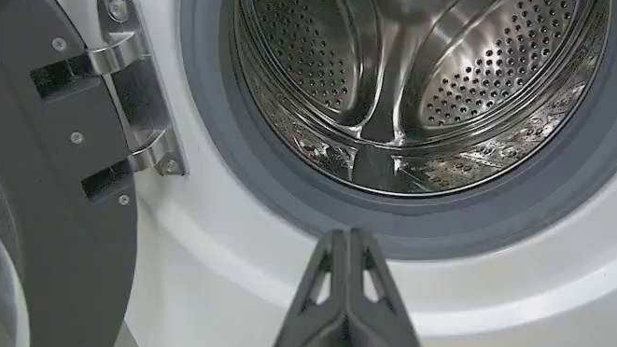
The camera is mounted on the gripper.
Q: Out of pixel x=101, y=265 and pixel x=483, y=194, which one is the farther away?
A: pixel x=483, y=194
Q: What's the distance from my viewpoint to the white washing machine at x=606, y=303? [cm]
A: 36.1cm
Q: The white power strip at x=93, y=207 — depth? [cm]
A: no white power strip visible
